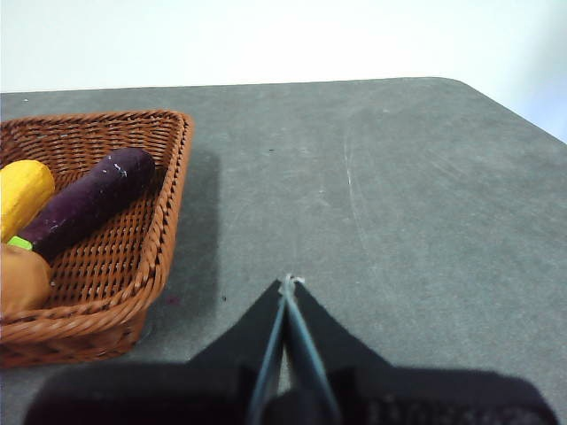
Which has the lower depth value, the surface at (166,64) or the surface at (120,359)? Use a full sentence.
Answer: From the camera's viewpoint, the closer of the surface at (166,64) and the surface at (120,359) is the surface at (120,359).
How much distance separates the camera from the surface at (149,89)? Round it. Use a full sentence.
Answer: From the look of it, the surface at (149,89) is 28 inches from the camera.
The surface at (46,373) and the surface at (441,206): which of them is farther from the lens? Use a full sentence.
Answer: Of the surface at (46,373) and the surface at (441,206), the one farther from the camera is the surface at (441,206).
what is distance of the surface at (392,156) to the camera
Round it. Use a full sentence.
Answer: From the viewpoint of this photo, the surface at (392,156) is 19 inches away.
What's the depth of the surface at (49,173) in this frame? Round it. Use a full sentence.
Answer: From the look of it, the surface at (49,173) is 14 inches from the camera.
